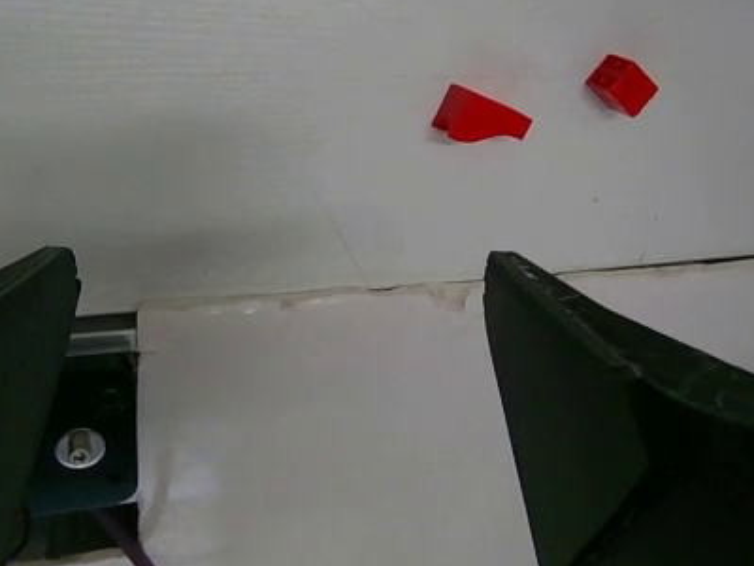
- Is the small red lego at x=621, y=82 at a distance of less than 10 cm from the tips of the gripper fingers?
= no
